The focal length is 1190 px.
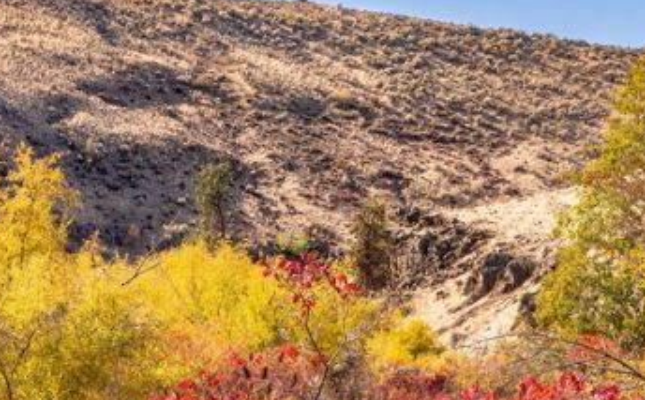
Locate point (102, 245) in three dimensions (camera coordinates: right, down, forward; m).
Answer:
(-12.19, 2.50, 64.98)

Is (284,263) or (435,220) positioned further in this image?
(435,220)

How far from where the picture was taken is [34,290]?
56.4 feet

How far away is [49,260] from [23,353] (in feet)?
13.4

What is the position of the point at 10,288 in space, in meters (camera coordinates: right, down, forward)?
(-4.81, 1.37, 17.95)

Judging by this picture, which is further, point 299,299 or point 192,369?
point 192,369

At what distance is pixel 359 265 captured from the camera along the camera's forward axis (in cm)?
5270

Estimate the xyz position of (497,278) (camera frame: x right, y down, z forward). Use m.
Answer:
(7.13, 3.25, 50.41)

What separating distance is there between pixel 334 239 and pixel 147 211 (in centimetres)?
1151

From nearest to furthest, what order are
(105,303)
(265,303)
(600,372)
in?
(600,372), (105,303), (265,303)

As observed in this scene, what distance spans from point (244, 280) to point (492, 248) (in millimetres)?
20117

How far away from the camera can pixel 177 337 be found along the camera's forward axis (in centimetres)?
2391

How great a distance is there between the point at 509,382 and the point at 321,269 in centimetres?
1138

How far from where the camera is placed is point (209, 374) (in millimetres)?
16651

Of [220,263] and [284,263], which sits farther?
[220,263]

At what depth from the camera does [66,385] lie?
1736 centimetres

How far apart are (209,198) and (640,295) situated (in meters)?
36.4

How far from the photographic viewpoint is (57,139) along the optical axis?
75513 millimetres

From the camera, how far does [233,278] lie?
34.3 metres

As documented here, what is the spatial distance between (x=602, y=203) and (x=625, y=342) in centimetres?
590

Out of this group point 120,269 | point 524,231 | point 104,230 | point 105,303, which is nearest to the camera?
point 105,303

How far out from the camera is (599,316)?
33687 millimetres

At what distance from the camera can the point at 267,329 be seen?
30531 millimetres
